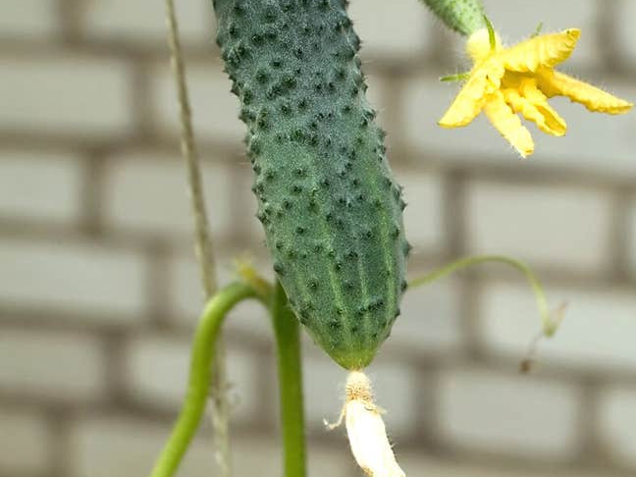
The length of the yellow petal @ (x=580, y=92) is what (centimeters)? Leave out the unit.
2.3
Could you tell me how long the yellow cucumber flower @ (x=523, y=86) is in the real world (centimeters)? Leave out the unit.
4.1
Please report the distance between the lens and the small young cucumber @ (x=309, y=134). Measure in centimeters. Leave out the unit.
57.3
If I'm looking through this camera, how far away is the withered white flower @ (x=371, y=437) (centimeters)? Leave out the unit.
55.6
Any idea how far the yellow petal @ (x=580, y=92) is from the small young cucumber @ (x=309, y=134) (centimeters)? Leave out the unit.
6.7
